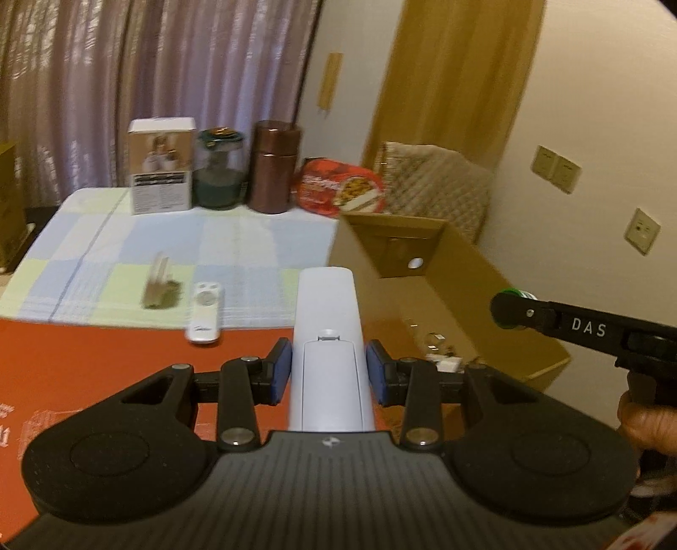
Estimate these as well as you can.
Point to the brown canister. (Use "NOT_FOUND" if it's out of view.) column 274, row 167
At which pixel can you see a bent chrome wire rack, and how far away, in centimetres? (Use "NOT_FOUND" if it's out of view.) NOT_FOUND
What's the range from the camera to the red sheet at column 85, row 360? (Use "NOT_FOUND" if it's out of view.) 29.9 centimeters.
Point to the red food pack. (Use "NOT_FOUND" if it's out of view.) column 342, row 188
